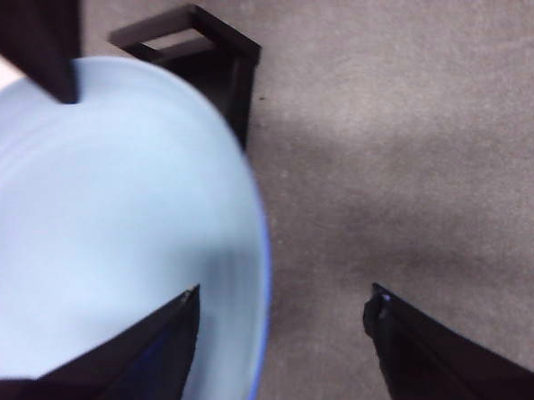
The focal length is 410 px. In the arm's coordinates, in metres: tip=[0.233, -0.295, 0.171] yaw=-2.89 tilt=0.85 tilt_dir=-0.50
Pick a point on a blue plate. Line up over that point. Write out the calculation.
Blue plate: at (108, 199)
Spot straight below the gripper: (454, 294)
Offset right in the picture ~ -0.085 m
Offset up in the picture ~ 0.043 m
Picture right, in the arm's axes = (cos(yaw), sin(yaw)) = (cos(-2.89), sin(-2.89)) = (-0.969, -0.249)
Picture up, in the arm's axes = (-sin(yaw), cos(yaw)) = (0.249, -0.969)
Move = offset right * picture right + offset up * picture up = -0.085 * (-0.969, -0.249) + 0.043 * (0.249, -0.969) = (0.093, -0.021) m
Goal = tip + move = (0.233, -0.295) + (0.093, -0.021) = (0.326, -0.316) m
Distance to move = sqrt(0.093**2 + (-0.021)**2) = 0.095 m
Lined up already (within 0.02 m)? 0.095 >= 0.02, so no
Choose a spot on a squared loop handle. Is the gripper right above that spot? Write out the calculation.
Squared loop handle: at (216, 54)
Spot straight below the gripper: (454, 294)
Offset right in the picture ~ -0.172 m
Offset up in the picture ~ 0.211 m
Picture right, in the arm's axes = (cos(yaw), sin(yaw)) = (cos(-2.89), sin(-2.89)) = (-0.969, -0.249)
Picture up, in the arm's axes = (-sin(yaw), cos(yaw)) = (0.249, -0.969)
Move = offset right * picture right + offset up * picture up = -0.172 * (-0.969, -0.249) + 0.211 * (0.249, -0.969) = (0.219, -0.162) m
Goal = tip + move = (0.233, -0.295) + (0.219, -0.162) = (0.452, -0.457) m
Distance to move = sqrt(0.219**2 + (-0.162)**2) = 0.272 m
Lined up (within 0.02 m)? 0.272 >= 0.02, so no
